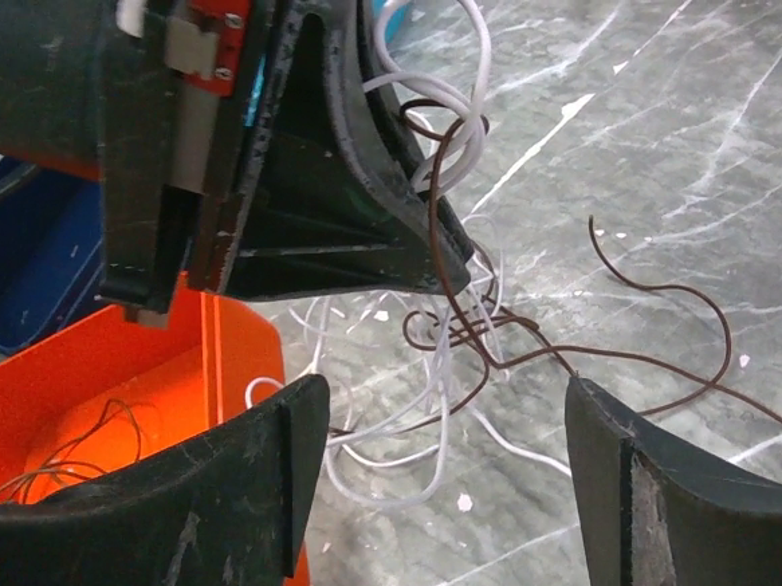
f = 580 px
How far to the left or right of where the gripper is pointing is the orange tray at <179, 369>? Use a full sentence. The side-to-side move that centers the gripper on the orange tray at <179, 369> is 17 centimeters to the left.
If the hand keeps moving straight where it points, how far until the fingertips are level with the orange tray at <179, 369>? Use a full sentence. Measured along the approach axis, the fingertips are short of the orange tray at <179, 369> by 12 centimeters.
